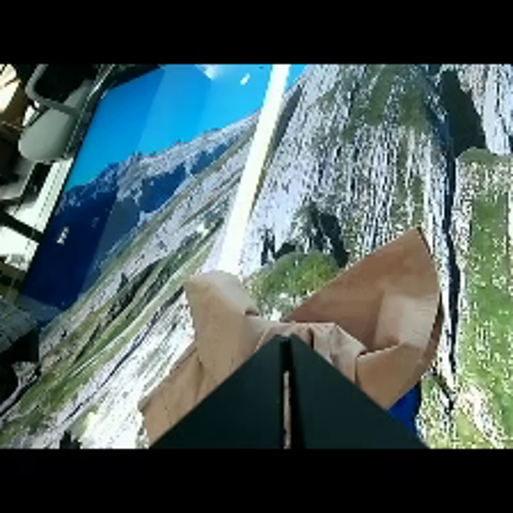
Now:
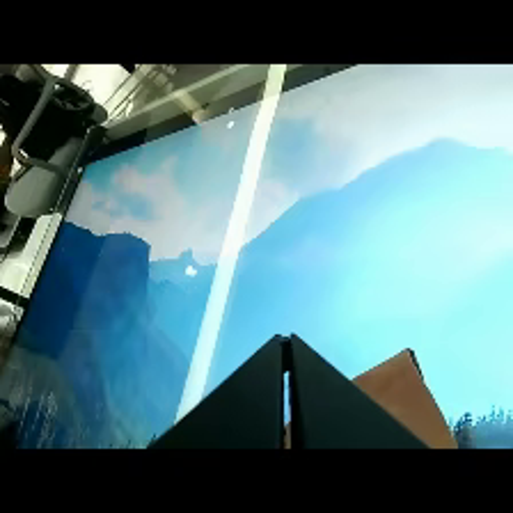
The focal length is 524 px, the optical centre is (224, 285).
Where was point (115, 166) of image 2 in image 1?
[133, 92]
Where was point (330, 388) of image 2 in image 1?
on the gripper
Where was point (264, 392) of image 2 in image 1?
on the gripper
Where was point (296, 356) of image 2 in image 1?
on the gripper
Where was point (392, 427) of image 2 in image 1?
on the gripper
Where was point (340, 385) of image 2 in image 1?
on the gripper
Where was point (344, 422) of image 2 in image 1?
on the gripper
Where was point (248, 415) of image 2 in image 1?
on the gripper
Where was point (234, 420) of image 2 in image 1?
on the gripper
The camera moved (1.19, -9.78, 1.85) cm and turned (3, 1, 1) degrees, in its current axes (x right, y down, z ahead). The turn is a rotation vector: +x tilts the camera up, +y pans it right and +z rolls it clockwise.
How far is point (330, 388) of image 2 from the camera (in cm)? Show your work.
Same point in image 1: it moves with the camera, so can't triangulate
Depth: about 12.4 cm
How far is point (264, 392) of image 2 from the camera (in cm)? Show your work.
Same point in image 1: it moves with the camera, so can't triangulate
Depth: about 12.2 cm
